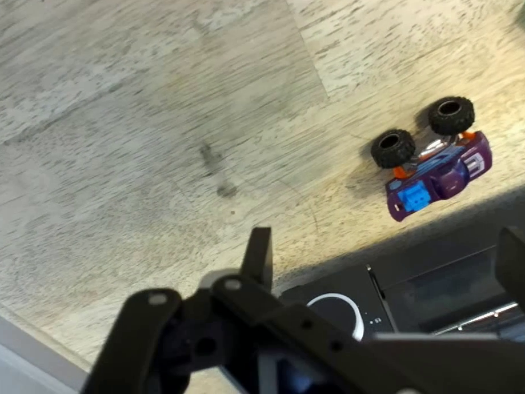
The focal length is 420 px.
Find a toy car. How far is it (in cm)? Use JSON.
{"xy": [435, 172], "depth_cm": 24.9}
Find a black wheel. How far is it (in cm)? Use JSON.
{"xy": [394, 147], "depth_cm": 26.1}
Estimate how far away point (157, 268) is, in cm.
31.2
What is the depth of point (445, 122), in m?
0.25
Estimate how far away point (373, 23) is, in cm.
23.4
